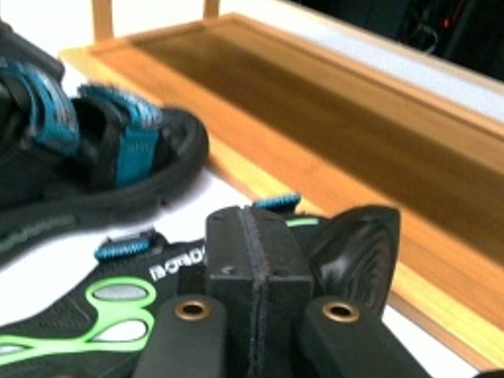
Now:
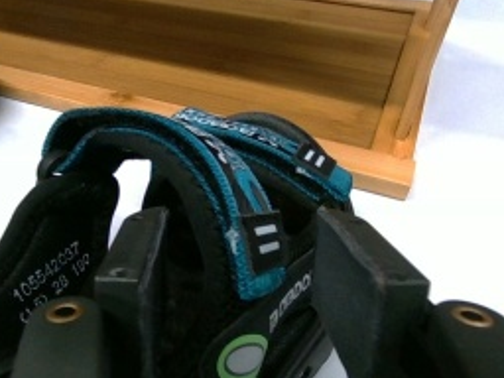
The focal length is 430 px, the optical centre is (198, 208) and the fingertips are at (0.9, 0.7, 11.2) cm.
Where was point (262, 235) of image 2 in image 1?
out of view
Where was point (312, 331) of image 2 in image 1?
out of view
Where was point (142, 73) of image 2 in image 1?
[356, 199]
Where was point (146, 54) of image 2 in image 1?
[362, 175]
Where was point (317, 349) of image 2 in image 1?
out of view
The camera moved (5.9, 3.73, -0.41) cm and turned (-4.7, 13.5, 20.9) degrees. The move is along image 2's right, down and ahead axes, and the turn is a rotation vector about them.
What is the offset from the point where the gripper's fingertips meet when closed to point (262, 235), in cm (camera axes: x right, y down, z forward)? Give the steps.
Same point in image 1: out of view, so can't triangulate
Depth ≈ 9.3 cm
Right of the camera = (x - centre x) × depth / focal length = (262 - 198) × 9.3 / 430 = 1.4 cm
Down from the camera = (y - centre y) × depth / focal length = (235 - 208) × 9.3 / 430 = 0.6 cm
From the fingertips = (right, down, depth) - fingertips = (1.4, 0.6, 9.3) - (0.9, 0.7, 11.2) = (0.5, -0.1, -1.9) cm
Between the fingers? yes
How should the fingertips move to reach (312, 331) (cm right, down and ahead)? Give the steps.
Same point in image 1: out of view, so can't triangulate
Depth ≈ 10.8 cm
Right of the camera = (x - centre x) × depth / focal length = (312 - 198) × 10.8 / 430 = 2.9 cm
Down from the camera = (y - centre y) × depth / focal length = (331 - 208) × 10.8 / 430 = 3.1 cm
From the fingertips = (right, down, depth) - fingertips = (2.9, 3.1, 10.8) - (0.9, 0.7, 11.2) = (2.0, 2.4, -0.4) cm
Between the fingers? no
